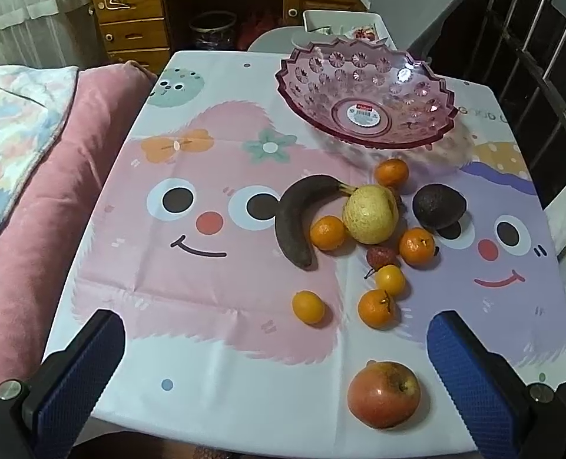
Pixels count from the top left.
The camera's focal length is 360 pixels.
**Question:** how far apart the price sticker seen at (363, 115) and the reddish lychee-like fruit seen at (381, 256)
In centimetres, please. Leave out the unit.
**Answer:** 26.3

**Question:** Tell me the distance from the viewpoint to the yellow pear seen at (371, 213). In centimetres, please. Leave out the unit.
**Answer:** 37.7

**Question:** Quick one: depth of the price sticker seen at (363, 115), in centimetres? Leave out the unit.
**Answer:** 54.8

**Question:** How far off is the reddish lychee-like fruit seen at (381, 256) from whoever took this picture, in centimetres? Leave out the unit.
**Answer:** 39.3

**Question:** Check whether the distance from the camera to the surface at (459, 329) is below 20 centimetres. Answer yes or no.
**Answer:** Yes.

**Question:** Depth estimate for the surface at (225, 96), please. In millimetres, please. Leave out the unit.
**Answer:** 570

